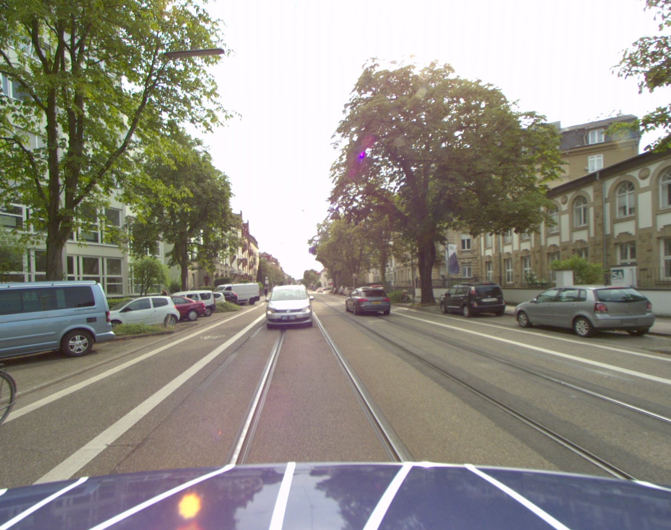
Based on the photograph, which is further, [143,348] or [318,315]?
[318,315]

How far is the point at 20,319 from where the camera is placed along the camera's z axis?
7.06 m

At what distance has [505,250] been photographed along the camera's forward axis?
111ft

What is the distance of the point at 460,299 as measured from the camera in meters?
17.5

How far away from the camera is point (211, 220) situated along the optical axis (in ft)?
74.6

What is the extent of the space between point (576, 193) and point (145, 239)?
2930cm

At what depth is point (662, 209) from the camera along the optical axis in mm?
20683

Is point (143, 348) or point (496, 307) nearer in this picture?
point (143, 348)

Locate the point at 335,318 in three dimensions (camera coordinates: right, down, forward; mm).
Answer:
(-119, 2753, 17434)

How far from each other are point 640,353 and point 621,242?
16986 millimetres

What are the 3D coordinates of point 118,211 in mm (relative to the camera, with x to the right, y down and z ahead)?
(-16722, -4112, 24929)

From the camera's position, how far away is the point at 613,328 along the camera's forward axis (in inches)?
391

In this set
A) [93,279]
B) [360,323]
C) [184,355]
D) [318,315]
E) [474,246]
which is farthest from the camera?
[474,246]

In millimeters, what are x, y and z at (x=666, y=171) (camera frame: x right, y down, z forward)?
(16708, -4693, 20532)

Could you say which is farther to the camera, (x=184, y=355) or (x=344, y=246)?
(x=344, y=246)

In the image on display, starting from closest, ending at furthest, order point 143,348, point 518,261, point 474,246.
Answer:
point 143,348, point 518,261, point 474,246

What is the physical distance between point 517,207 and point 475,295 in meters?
4.41

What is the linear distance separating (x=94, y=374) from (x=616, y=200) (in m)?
27.8

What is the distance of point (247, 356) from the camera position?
27.3 feet

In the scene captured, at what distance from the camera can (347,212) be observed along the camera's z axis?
28531mm

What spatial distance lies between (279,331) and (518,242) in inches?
1037

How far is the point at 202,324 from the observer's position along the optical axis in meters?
16.3

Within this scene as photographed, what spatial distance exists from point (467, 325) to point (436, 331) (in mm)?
2683
